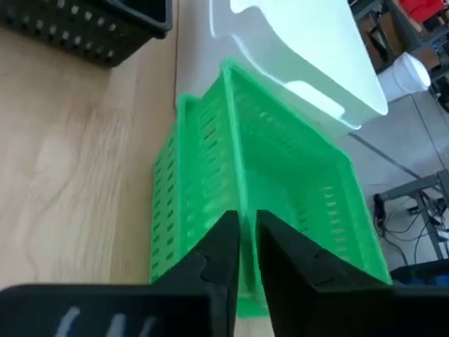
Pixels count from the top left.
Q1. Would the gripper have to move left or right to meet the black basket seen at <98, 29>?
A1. To bring the tool in line with the black basket seen at <98, 29>, nudge it left.

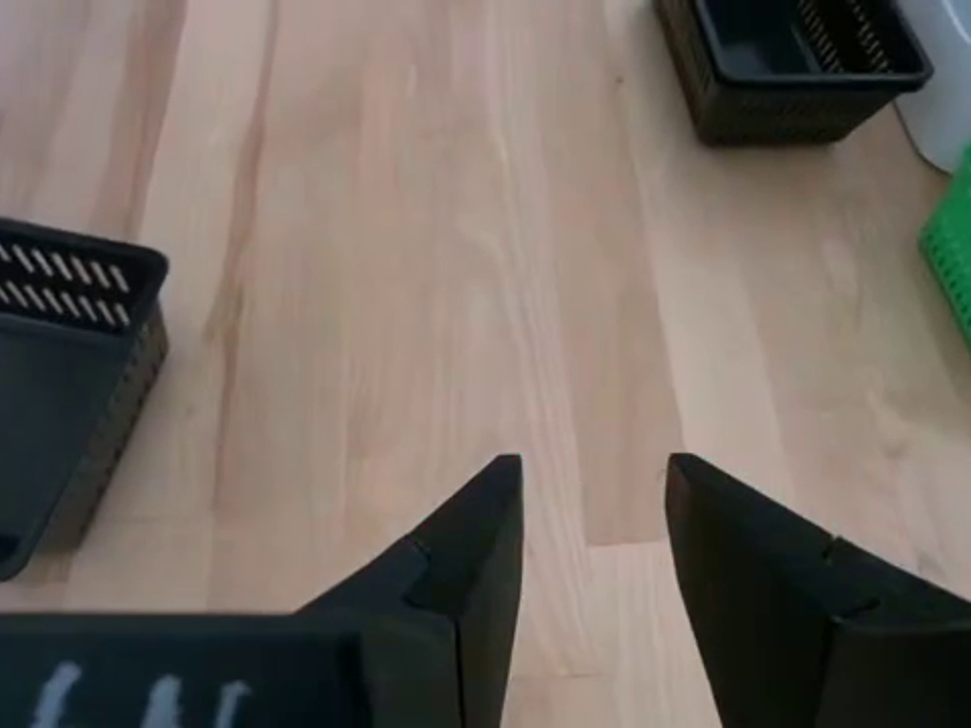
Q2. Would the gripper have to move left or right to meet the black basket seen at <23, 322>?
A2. To bring the tool in line with the black basket seen at <23, 322>, nudge it left.

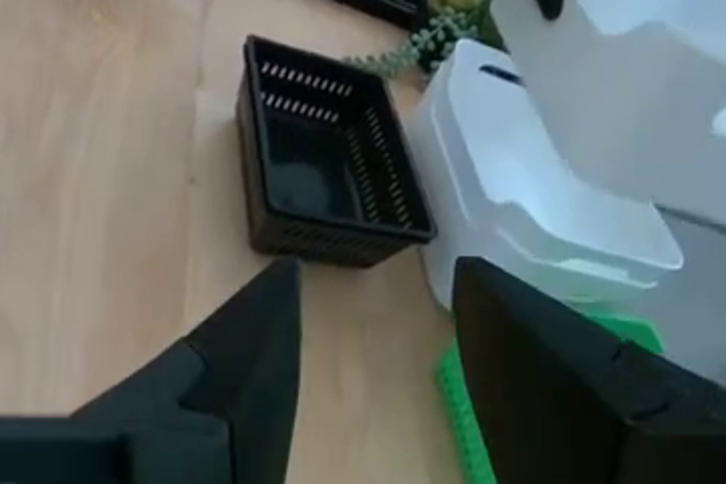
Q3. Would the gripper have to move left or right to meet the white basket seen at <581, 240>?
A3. To bring the tool in line with the white basket seen at <581, 240>, nudge it right.

